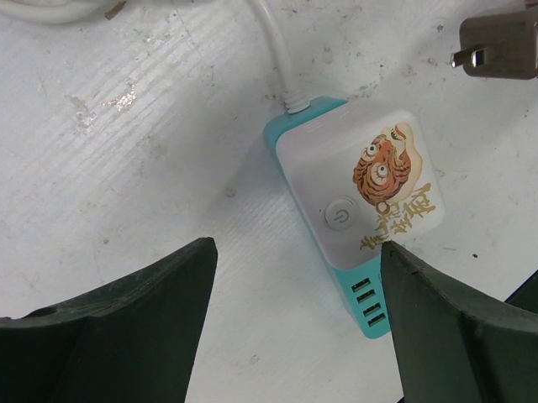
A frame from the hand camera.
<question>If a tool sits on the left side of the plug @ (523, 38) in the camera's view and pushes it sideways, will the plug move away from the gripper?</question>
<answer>yes</answer>
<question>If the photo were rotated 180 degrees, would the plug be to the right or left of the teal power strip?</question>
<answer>left</answer>
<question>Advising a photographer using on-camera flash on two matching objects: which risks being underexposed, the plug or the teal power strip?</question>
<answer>the teal power strip</answer>
